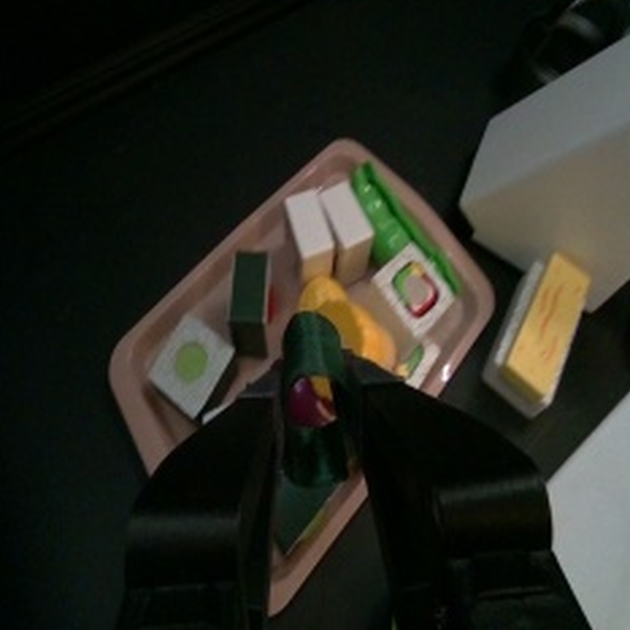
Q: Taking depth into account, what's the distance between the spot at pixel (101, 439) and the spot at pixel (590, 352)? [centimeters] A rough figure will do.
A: approx. 33 centimetres
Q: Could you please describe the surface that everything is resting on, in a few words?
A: A dark, black surface
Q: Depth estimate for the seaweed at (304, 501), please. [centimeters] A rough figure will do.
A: approx. 23 centimetres
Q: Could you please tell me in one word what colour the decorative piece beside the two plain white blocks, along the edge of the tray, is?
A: Green
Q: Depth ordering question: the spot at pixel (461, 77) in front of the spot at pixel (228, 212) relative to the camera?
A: no
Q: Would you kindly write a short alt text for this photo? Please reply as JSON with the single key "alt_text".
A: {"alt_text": "A black gripper holds a dark green piece above a pink tray of toy sushi, with another yellow-topped piece outside the tray."}
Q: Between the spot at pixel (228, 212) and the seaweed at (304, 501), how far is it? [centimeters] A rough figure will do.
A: approx. 18 centimetres
